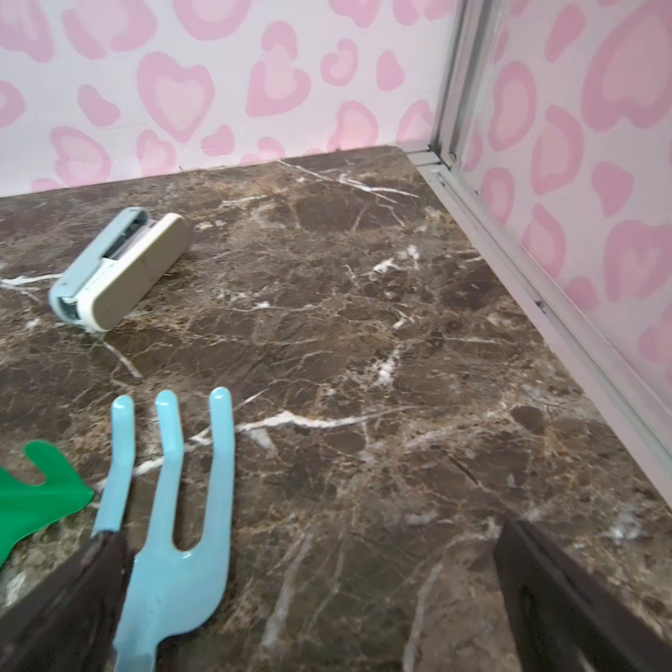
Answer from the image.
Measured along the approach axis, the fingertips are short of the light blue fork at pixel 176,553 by 2 inches.
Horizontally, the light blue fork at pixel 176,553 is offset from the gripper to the left.
